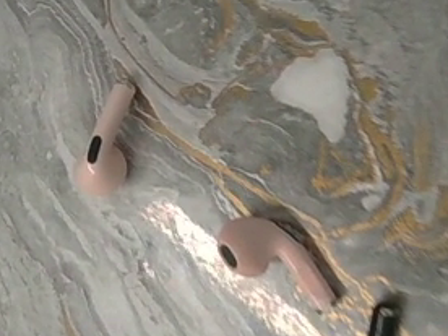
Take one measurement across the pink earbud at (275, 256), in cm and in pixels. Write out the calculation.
Actual size ≈ 2.8 cm
Endpoints: (219, 232), (323, 277)
Size in the image = √((323 − 219)² + (277 − 232)²) = 113 px
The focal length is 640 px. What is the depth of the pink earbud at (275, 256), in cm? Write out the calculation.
Distance = focal length × actual size ÷ size in the image = 640 × 2.8 ÷ 113 = 15.9 cm
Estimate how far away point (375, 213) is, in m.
0.149
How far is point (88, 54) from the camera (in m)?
0.184
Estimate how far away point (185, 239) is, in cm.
17.8
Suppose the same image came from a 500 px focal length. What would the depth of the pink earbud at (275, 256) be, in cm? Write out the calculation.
Distance = focal length × actual size ÷ size in the image = 500 × 2.8 ÷ 113 = 12.4 cm
